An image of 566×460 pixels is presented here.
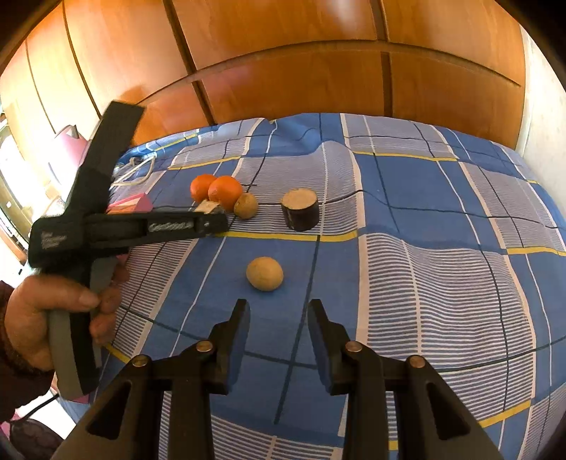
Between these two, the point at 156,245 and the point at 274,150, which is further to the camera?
the point at 274,150

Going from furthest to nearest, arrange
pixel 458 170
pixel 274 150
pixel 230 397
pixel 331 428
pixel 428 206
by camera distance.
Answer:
pixel 274 150, pixel 458 170, pixel 428 206, pixel 230 397, pixel 331 428

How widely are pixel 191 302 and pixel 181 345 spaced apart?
0.04m

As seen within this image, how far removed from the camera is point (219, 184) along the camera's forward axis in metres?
0.23

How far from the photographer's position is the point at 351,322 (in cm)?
13.6

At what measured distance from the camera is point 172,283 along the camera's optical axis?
0.630 ft

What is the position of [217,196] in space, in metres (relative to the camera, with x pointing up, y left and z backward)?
(0.055, 0.066, -0.227)

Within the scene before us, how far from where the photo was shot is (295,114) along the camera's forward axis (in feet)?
1.28

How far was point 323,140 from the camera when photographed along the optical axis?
26.8cm

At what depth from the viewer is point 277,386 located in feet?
0.39

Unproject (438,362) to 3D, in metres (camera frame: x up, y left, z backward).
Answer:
(-0.073, -0.100, -0.095)

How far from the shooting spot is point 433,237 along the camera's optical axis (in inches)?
6.42

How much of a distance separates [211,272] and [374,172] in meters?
0.21

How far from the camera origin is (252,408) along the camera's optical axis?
0.11m

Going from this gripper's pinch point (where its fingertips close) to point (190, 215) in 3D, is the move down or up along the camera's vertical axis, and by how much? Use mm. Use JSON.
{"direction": "up", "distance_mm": 57}

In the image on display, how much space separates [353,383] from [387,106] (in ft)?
1.51

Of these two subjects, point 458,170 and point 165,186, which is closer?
point 458,170

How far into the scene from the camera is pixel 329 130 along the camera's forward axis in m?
0.31

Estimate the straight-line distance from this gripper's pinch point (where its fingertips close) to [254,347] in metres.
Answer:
0.04

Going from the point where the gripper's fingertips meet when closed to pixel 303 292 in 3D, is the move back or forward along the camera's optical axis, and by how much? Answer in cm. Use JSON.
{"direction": "forward", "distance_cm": 3.2}

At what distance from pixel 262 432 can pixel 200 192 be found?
0.25 meters

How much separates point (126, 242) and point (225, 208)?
144mm

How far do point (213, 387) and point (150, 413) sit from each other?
0.082 feet

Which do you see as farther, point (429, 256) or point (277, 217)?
point (277, 217)

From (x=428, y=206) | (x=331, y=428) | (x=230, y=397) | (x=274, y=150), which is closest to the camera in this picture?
(x=331, y=428)

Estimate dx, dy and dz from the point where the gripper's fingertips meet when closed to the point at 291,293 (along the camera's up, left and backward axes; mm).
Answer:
(1, -9, -33)

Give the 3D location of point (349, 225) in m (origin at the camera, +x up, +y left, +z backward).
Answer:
(0.019, -0.063, -0.185)
